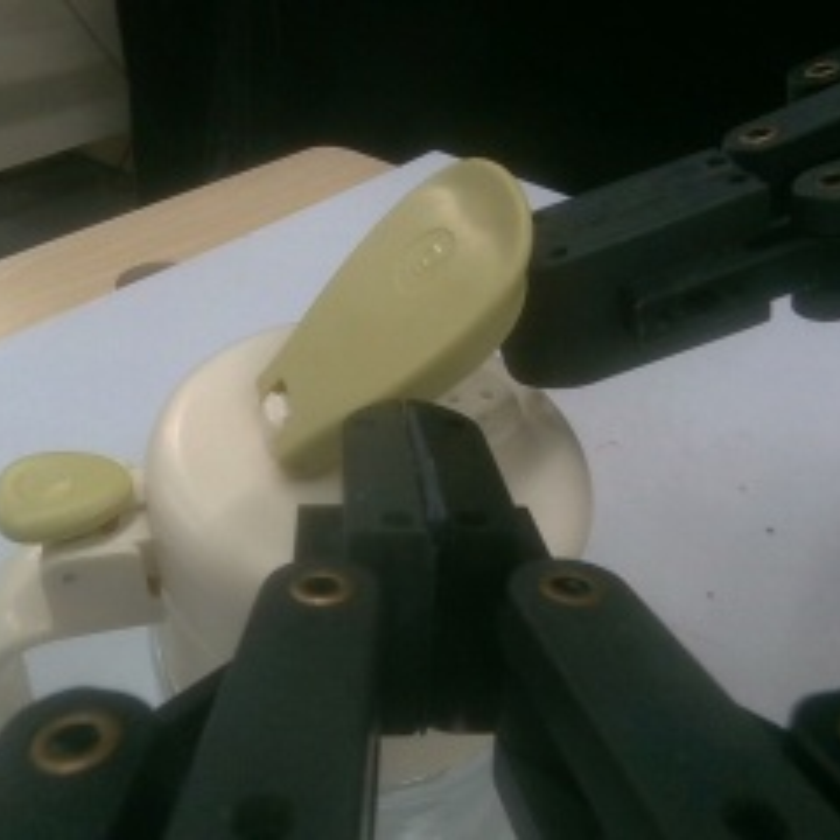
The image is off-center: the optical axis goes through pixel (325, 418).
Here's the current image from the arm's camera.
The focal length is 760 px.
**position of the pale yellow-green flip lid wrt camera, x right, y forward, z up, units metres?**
(0.012, 0.103, 0.016)

